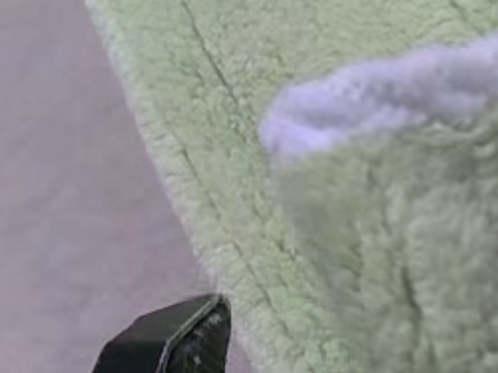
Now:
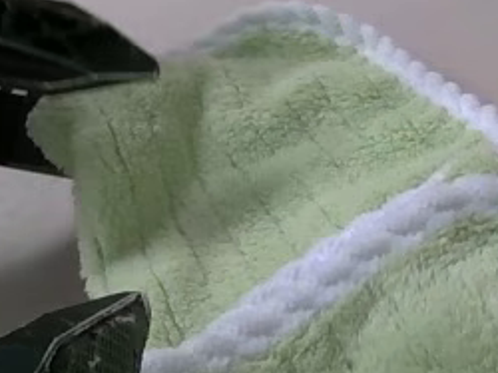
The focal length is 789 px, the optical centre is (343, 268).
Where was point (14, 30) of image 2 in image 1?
out of view
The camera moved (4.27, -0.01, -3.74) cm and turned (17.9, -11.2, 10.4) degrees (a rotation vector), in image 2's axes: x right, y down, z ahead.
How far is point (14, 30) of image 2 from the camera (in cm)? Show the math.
Match in image 1: out of view, so can't triangulate
Depth by eye ≈ 21.0 cm
